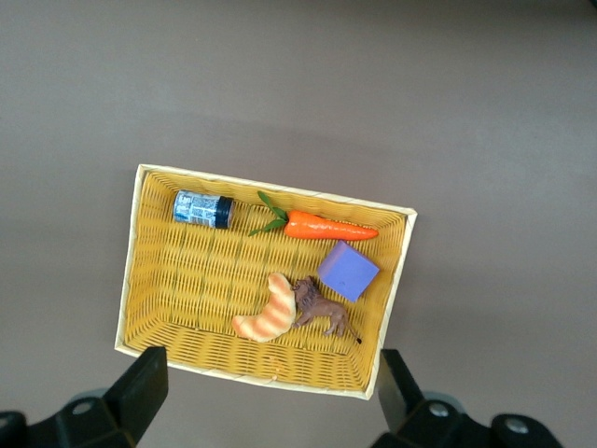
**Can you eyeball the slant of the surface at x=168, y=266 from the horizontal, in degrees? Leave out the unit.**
2

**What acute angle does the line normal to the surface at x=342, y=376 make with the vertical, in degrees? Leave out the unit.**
66

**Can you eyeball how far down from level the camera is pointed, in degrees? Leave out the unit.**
83

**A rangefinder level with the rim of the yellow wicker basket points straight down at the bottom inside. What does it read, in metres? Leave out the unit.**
0.064

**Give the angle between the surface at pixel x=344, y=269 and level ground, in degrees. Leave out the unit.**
1

